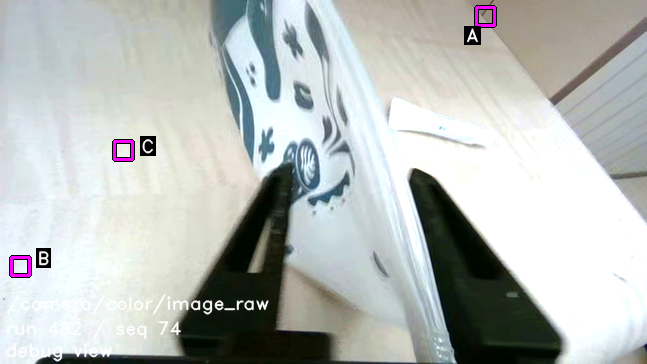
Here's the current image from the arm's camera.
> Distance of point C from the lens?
Roughly 0.143 m
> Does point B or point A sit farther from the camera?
Point A
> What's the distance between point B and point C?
Roughly 0.056 m
